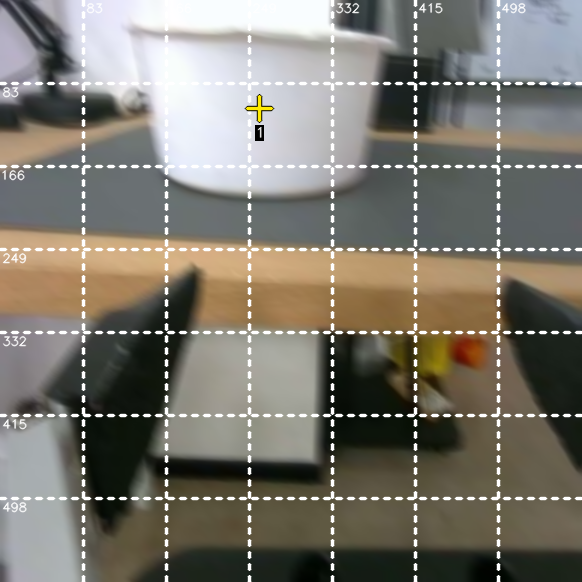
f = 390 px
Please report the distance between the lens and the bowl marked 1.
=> 286 millimeters.
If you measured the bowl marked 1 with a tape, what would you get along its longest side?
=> 186 millimeters.
